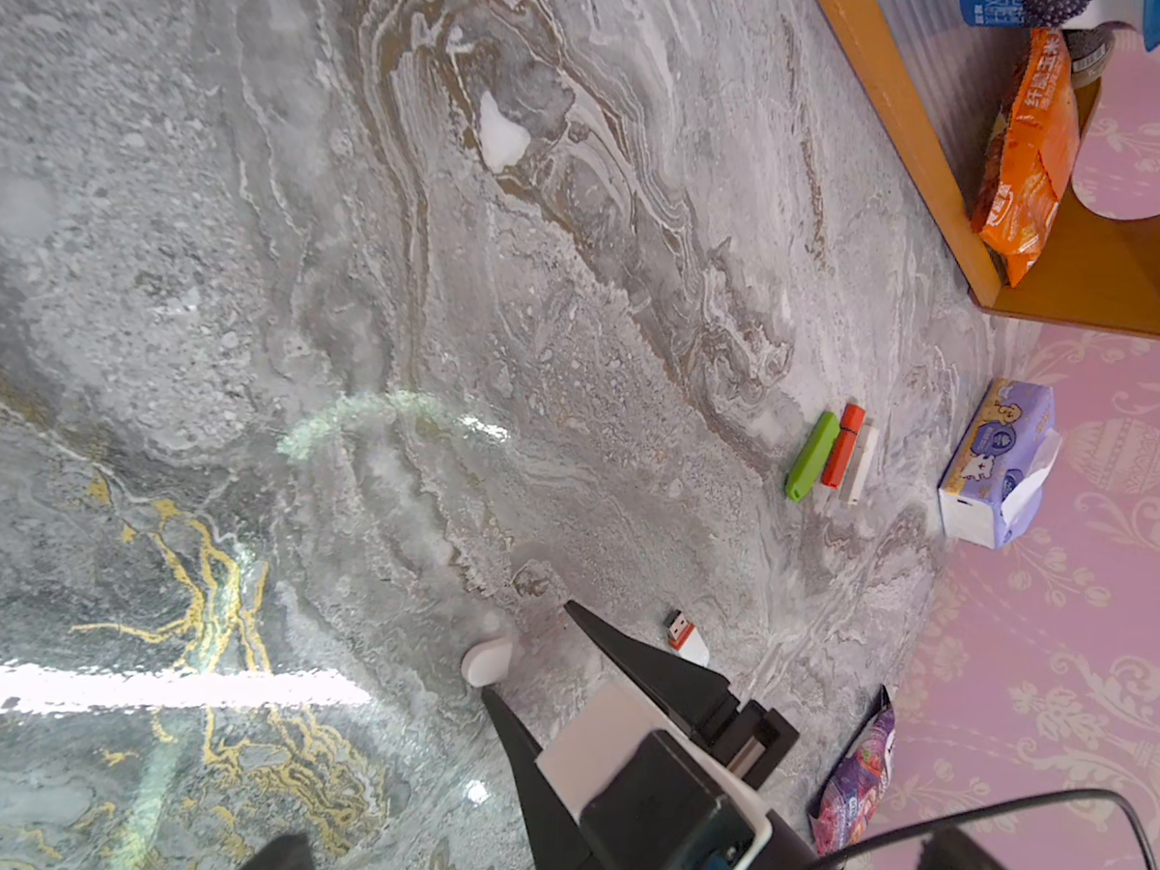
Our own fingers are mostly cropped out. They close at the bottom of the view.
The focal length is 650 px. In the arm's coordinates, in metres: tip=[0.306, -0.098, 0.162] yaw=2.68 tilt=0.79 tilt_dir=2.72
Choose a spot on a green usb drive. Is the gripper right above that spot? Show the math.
Green usb drive: pixel (809, 464)
Going straight down, the gripper lands at: (257, 516)
Error right in the picture ≈ 0.314 m
Error up in the picture ≈ -0.075 m (measured in the arm's xy plane; from this camera angle, the point appears above the landing spot)
Picture right, in the arm's axes = (cos(yaw), sin(yaw)) = (cos(2.68), sin(2.68)) = (-0.895, 0.445)
Picture up, in the arm's axes = (-sin(yaw), cos(yaw)) = (-0.445, -0.895)
Move = error right · picture right + error up · picture up = 0.314 · (-0.895, 0.445) + (-0.075) · (-0.445, -0.895) = (-0.248, 0.207) m
New position = tip + move = (0.306, -0.098) + (-0.248, 0.207) = (0.058, 0.109) m
Distance to move = √((-0.248)² + 0.207²) = 0.323 m
Lined up (within 0.02 m)? 0.323 ≥ 0.02, so no
